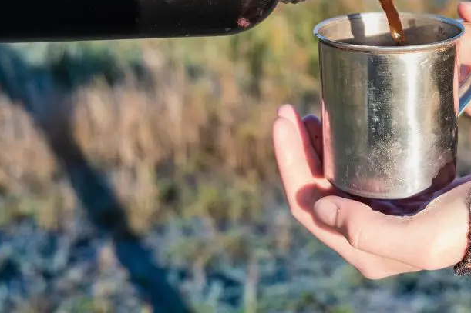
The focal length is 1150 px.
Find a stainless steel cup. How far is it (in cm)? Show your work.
Location: (392, 104)
Edges: (388, 198), (400, 15)
Span in pixels = sqrt((400 - 388)^2 + (198 - 15)^2) = 183 px
Physical span ≈ 9.6 cm
Distance from the camera = focal length * physical span / span in pixels = 1150 * 9.6 / 183 = 60.3 cm
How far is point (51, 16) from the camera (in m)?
0.526
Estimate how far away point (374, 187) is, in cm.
60.6
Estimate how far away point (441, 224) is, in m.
0.562
